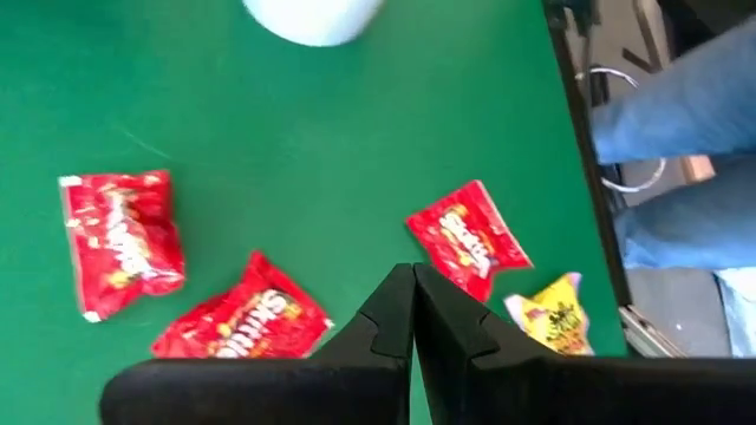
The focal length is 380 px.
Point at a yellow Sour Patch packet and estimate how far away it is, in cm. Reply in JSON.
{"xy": [549, 316], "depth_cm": 27.8}
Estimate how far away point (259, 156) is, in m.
0.263
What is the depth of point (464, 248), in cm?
28.2
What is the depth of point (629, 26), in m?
1.718
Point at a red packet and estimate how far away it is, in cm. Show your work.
Position in the image: (461, 230)
Edge pixels: (442, 199), (492, 281)
Size in the image = sqrt((492 - 442)^2 + (281 - 199)^2) = 96 px
Actual size: about 7.2 cm
Depth = focal length * actual size / size in the image = 380 * 7.2 / 96 = 28.5 cm
